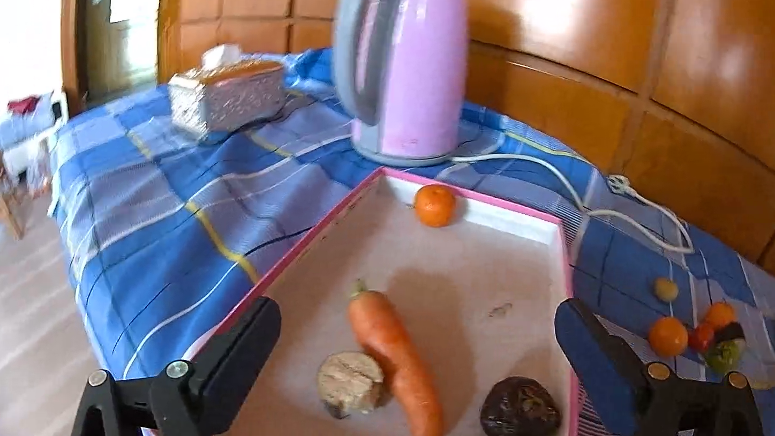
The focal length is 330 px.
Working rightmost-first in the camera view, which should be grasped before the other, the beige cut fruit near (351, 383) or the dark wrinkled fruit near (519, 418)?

the dark wrinkled fruit

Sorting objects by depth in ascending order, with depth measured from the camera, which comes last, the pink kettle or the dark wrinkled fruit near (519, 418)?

the pink kettle

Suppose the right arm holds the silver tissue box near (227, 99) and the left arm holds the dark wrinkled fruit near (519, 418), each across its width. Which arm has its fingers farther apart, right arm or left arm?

right arm

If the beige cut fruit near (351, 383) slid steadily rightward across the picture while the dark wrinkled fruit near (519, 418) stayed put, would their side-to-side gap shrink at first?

yes

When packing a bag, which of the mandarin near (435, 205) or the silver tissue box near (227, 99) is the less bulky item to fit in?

the mandarin

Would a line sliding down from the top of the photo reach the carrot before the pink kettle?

no

